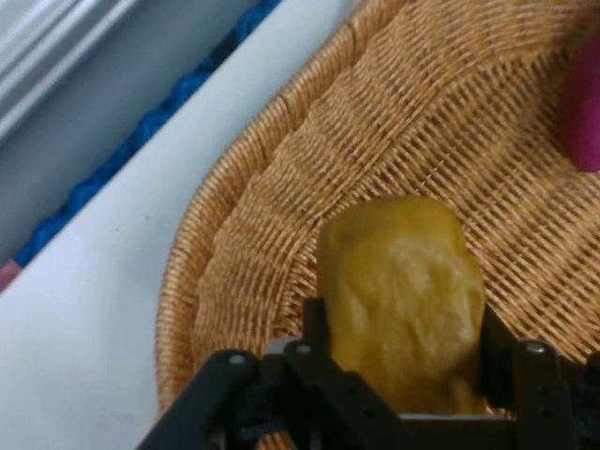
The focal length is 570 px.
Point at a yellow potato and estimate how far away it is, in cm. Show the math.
Location: (403, 300)
Endpoints: (326, 306), (485, 304)
Size in the image = √((485 - 326)² + (306 - 304)²) = 159 px
Actual size ≈ 4.3 cm
Distance from the camera = focal length · actual size / size in the image = 570 · 4.3 / 159 = 15.4 cm
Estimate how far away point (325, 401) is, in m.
0.108
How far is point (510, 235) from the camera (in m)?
0.303
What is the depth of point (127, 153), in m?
0.615
